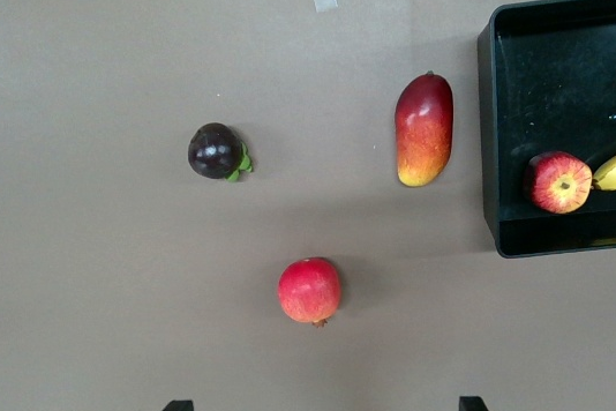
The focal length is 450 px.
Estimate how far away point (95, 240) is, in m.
0.58
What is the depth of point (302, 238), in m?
0.57
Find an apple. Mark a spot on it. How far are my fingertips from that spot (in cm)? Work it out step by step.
Where the fingertips would meet: at (329, 408), depth ≈ 16.4 cm
Apple: at (557, 179), depth ≈ 47.6 cm
Ahead = object depth - fingertip depth = 47.6 - 16.4 = 31.2 cm
Right of the fingertips ≈ 22.4 cm
Down from the fingertips ≈ -12.6 cm
Total distance = sqrt(ahead^2 + right^2 + down^2) = sqrt(31.2^2 + 22.4^2 + (-12.6)^2) = 40.4 cm
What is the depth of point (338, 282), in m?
0.55
